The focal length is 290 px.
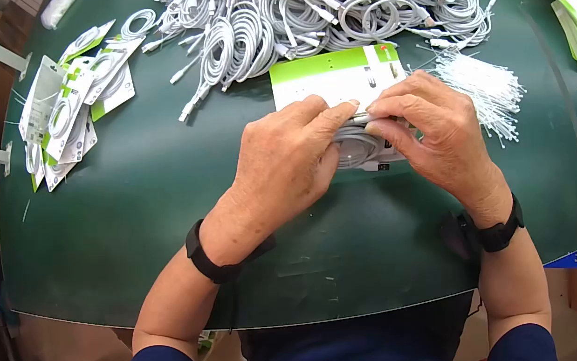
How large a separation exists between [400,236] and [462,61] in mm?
289

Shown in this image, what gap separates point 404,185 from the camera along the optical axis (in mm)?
376

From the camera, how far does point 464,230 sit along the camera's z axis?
0.271m

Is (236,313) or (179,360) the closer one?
(179,360)

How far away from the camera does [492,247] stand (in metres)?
0.253

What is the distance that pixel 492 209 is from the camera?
231 millimetres

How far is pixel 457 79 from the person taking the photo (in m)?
0.359

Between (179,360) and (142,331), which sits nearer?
(179,360)

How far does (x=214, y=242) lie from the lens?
0.267 metres

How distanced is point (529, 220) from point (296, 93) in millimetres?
384

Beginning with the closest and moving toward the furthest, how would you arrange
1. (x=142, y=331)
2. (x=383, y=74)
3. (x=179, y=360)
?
(x=179, y=360), (x=142, y=331), (x=383, y=74)

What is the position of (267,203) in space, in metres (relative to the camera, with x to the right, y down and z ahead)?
(-0.018, 0.020, 0.250)

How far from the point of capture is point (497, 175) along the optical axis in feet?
0.772

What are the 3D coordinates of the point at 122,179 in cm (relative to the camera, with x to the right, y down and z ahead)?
(-28.1, -0.6, 43.0)

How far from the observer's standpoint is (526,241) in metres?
0.238

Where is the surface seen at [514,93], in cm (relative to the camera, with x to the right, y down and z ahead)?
(35.1, -14.7, 33.7)

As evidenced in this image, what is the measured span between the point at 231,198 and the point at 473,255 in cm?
28.8

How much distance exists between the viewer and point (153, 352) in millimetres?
255

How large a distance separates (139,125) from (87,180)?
0.148 metres

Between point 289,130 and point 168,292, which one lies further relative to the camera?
point 168,292

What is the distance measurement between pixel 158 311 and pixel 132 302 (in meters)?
0.167

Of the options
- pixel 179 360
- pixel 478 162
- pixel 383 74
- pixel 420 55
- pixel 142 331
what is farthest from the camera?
pixel 420 55

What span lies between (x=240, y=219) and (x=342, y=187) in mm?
179
